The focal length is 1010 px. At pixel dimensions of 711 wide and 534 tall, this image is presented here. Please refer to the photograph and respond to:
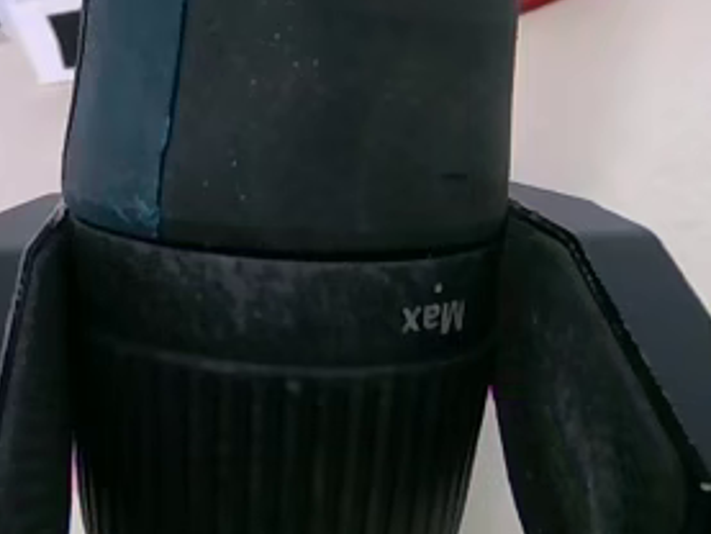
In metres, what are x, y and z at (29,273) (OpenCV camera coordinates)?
(-0.025, 0.001, 0.075)

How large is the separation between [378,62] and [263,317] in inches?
0.85

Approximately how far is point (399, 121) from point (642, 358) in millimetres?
25

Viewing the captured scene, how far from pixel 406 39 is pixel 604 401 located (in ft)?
0.098

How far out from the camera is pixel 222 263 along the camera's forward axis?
77mm

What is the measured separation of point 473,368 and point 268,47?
3.3cm

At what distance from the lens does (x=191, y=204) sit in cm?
7.7

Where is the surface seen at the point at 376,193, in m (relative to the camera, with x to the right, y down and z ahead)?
(0.001, -0.006, 0.079)

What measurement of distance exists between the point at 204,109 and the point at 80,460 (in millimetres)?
36

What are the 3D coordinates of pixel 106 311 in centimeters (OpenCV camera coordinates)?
(-2.1, 0.4, 8.1)

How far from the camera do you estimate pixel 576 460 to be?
78 millimetres

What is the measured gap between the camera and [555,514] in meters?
0.082

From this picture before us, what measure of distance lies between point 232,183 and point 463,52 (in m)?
0.021

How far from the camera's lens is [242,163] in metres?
0.076

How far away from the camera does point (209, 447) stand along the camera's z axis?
8.2cm

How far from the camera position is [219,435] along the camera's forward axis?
0.266ft

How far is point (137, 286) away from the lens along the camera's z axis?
0.079m

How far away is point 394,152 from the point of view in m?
0.079
